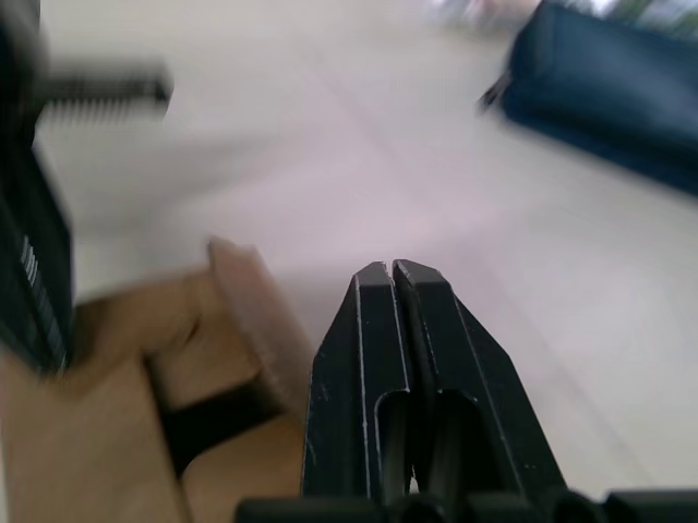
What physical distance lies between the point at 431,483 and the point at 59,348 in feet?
0.312

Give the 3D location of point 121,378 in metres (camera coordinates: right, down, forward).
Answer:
(-0.063, 0.033, 0.116)

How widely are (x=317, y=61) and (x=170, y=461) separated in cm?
32.2

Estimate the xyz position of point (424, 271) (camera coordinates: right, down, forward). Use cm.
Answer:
(1.4, 0.3, 8.3)

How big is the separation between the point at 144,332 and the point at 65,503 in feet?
0.147

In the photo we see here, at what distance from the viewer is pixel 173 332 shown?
4.92 inches

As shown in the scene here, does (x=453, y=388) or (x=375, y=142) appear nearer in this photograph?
(x=453, y=388)

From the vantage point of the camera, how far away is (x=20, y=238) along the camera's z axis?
0.111m

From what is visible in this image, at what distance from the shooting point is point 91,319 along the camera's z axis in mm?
125

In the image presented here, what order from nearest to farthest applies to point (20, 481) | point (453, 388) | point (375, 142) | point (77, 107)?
1. point (453, 388)
2. point (20, 481)
3. point (77, 107)
4. point (375, 142)

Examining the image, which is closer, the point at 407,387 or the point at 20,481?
the point at 407,387

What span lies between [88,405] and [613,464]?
20.9 centimetres

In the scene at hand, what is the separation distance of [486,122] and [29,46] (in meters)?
0.305

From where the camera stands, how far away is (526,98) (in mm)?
343

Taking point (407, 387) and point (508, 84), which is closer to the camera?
point (407, 387)

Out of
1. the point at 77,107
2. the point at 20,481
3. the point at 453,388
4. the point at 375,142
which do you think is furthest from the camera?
the point at 375,142

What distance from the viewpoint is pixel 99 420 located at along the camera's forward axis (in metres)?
0.109

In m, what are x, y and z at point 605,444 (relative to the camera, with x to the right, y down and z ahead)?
(0.117, 0.085, 0.194)

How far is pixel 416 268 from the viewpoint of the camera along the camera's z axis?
0.085m

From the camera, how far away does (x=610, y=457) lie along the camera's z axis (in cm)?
19.1

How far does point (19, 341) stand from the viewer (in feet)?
0.327

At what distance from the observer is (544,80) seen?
33.5cm

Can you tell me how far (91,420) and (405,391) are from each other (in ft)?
0.302
